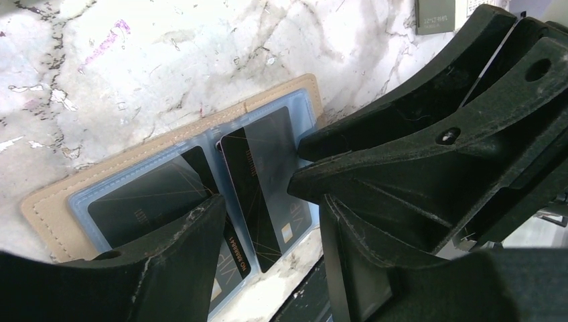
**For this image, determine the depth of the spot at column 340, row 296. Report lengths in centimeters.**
About 9.7 cm

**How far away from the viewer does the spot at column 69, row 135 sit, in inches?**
About 4.3 in

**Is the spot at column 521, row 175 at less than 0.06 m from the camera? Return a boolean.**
False

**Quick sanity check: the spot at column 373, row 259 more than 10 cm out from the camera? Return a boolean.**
False

